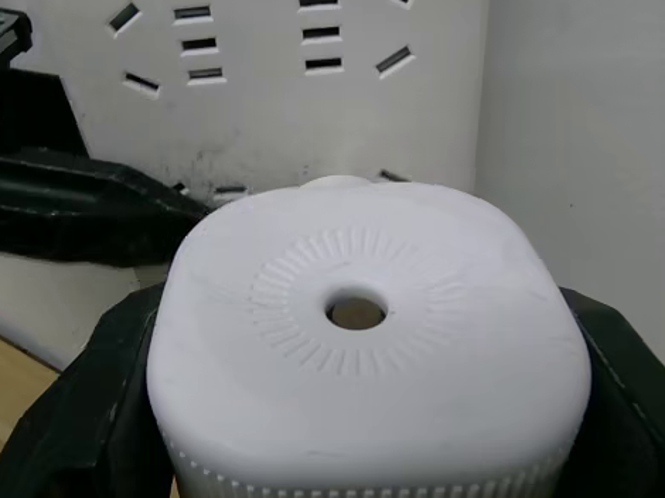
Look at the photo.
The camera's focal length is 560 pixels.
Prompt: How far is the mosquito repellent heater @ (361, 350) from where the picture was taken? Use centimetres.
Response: 7.0 centimetres.

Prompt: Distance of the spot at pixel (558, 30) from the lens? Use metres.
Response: 0.144 metres.

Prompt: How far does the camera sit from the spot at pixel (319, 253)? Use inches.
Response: 3.3 inches.

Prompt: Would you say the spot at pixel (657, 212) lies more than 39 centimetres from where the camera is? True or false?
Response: False.

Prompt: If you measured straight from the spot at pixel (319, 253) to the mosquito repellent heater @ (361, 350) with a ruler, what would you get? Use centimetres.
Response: 1.9 centimetres.

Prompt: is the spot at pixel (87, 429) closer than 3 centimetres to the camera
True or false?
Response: False.

